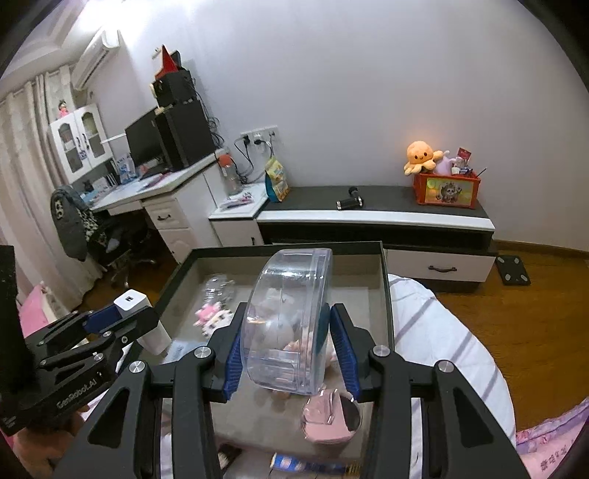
**Question:** Point column 114, row 148 is how far from the camera? Report lengths in m. Return JSON.
**Answer:** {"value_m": 1.613}

**Question:** Is point column 315, row 62 more in the foreground than point column 154, row 216? Return JSON.
**Answer:** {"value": true}

**Question:** Quick one: depth of point column 274, row 348? Report lengths in m. Return JSON.
**Answer:** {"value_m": 0.092}

**Question:** Along the optical axis, what's the offset from point column 396, row 93 to point column 307, row 158? Report lengths in m. Return JSON.
**Answer:** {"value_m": 0.401}

**Question:** Point column 176, row 128 — depth? Report lengths in m. Return JSON.
**Answer:** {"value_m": 0.976}

**Question:** Checking: how far is point column 315, row 62 from point column 274, row 348? Report lengths in m. Return JSON.
**Answer:** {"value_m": 1.246}

